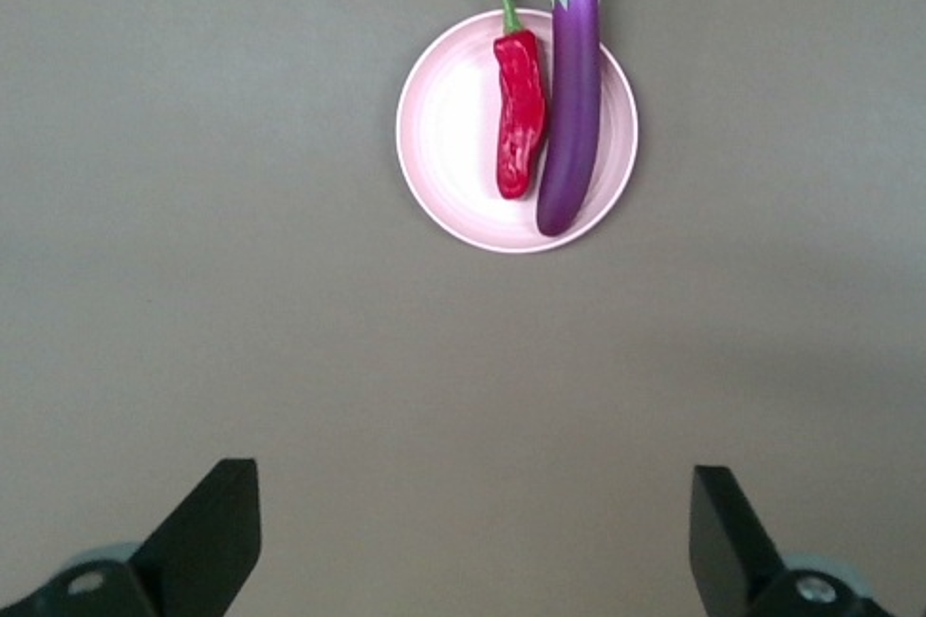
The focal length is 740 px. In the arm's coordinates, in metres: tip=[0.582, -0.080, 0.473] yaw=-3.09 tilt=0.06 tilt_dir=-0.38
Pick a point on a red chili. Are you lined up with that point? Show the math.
Red chili: at (522, 116)
Where the gripper would land: (542, 267)
Offset right in the picture ~ -0.012 m
Offset up in the picture ~ 0.126 m
Picture right, in the arm's axes = (cos(yaw), sin(yaw)) = (cos(-3.09), sin(-3.09)) = (-0.999, -0.052)
Picture up, in the arm's axes = (-sin(yaw), cos(yaw)) = (0.052, -0.999)
Move = offset right * picture right + offset up * picture up = -0.012 * (-0.999, -0.052) + 0.126 * (0.052, -0.999) = (0.019, -0.125) m
Goal = tip + move = (0.582, -0.080) + (0.019, -0.125) = (0.601, -0.205) m
Length of the move = sqrt(0.019**2 + (-0.125)**2) = 0.126 m
Lined up (within 0.02 m)? 0.126 >= 0.02, so no
